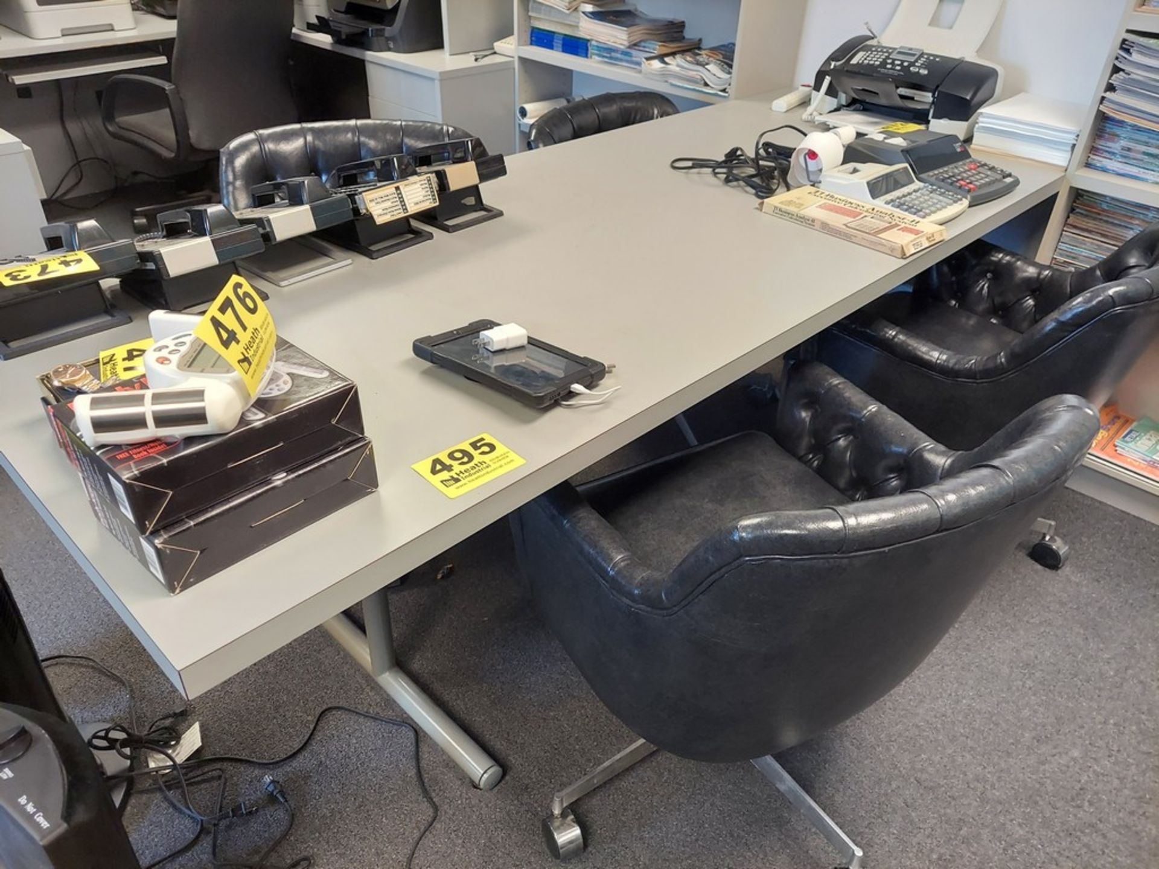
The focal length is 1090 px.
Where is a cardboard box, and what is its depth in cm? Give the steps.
Pixel: (220, 459)
Edge pixels: (88, 489), (357, 401)
Size in the image = √((357 - 88)² + (489 - 401)²) = 283 px
Physical size ≈ 25.3 cm
Depth = focal length × physical size / size in the image = 1090 × 25.3 / 283 = 97.4 cm
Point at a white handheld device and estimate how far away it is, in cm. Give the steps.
Pixel: (171, 391)
Edge pixels: (80, 431), (273, 362)
Size in the image = √((273 - 80)² + (431 - 362)²) = 205 px
Physical size ≈ 17.7 cm
Depth = focal length × physical size / size in the image = 1090 × 17.7 / 205 = 94.1 cm
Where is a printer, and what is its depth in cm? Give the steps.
Pixel: (904, 86)
Edge pixels: (818, 74), (992, 95)
Size in the image = √((992 - 818)² + (95 - 74)²) = 175 px
Physical size ≈ 32.6 cm
Depth = focal length × physical size / size in the image = 1090 × 32.6 / 175 = 203.1 cm
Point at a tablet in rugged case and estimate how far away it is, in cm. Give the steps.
Pixel: (511, 366)
Edge pixels: (414, 343), (597, 382)
Size in the image = √((597 - 414)² + (382 - 343)²) = 187 px
Physical size ≈ 21.0 cm
Depth = focal length × physical size / size in the image = 1090 × 21.0 / 187 = 122.4 cm
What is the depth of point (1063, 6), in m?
2.001
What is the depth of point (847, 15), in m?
2.313
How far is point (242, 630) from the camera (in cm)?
94.3
